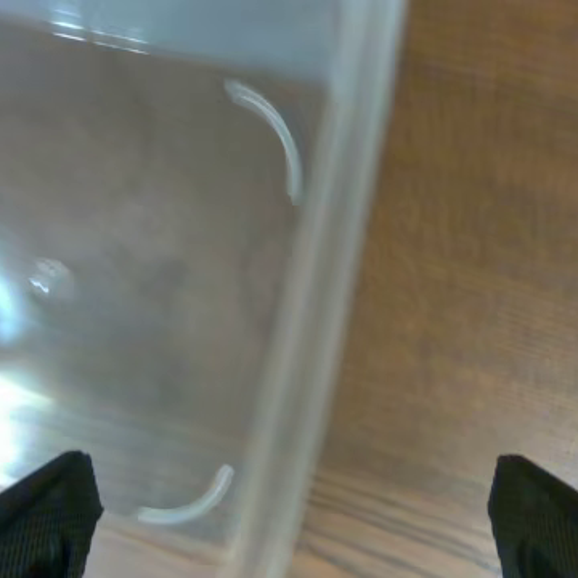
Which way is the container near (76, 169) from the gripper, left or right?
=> left
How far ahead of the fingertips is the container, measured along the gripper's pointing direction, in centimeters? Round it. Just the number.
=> 10
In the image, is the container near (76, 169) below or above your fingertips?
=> above
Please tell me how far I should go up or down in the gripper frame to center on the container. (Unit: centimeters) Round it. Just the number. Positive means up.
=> 4
